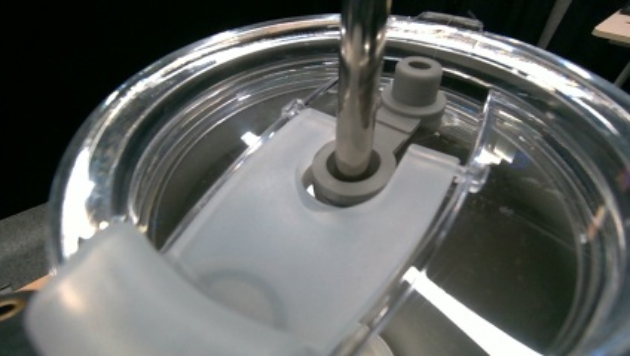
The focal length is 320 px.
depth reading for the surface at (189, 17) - 1.2 metres
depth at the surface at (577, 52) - 1.6 metres
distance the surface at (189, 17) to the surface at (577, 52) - 1.8 metres
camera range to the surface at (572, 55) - 1.6 metres
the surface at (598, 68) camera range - 1.6 metres
